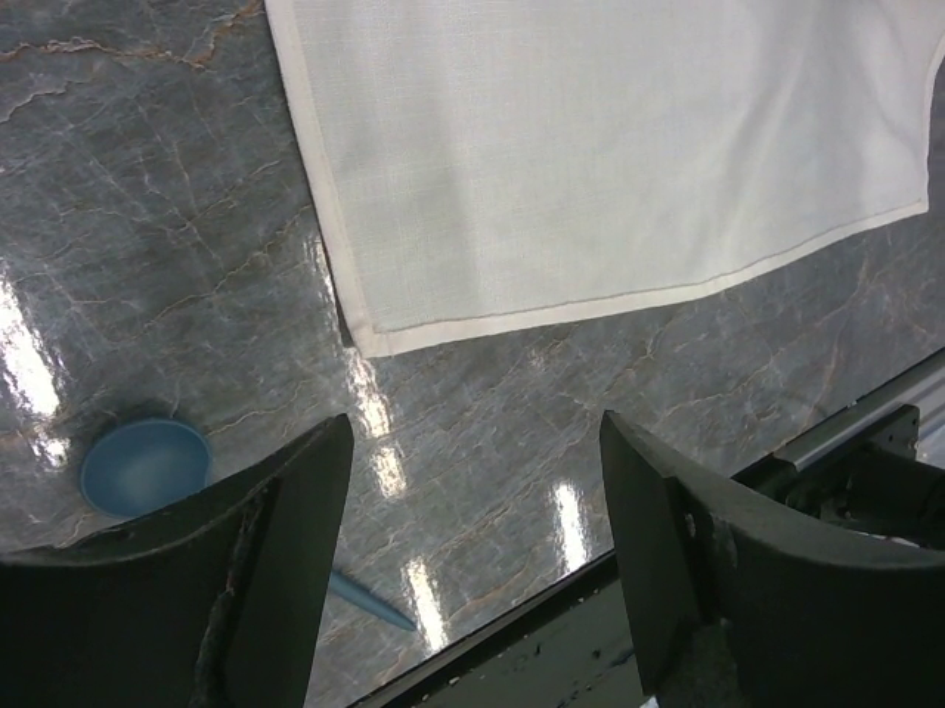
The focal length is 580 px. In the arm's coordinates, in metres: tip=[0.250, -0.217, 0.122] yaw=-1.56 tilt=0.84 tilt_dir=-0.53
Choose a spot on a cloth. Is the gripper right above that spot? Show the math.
Cloth: pixel (526, 162)
Going straight down, the gripper lands at: (342, 358)
Offset right in the image ≈ 0.090 m
Offset up in the image ≈ 0.085 m
Image right, in the arm's axes = (cos(yaw), sin(yaw)) = (cos(-1.56), sin(-1.56)) = (0.011, -1.000)
Image up, in the arm's axes = (-sin(yaw), cos(yaw)) = (1.000, 0.011)
Move = offset right × image right + offset up × image up = 0.090 × (0.011, -1.000) + 0.085 × (1.000, 0.011) = (0.086, -0.089) m
Goal = tip + move = (0.250, -0.217) + (0.086, -0.089) = (0.336, -0.306) m
Length of the move = √(0.086² + (-0.089)²) = 0.124 m
Lined up (within 0.02 m)? 0.124 ≥ 0.02, so no
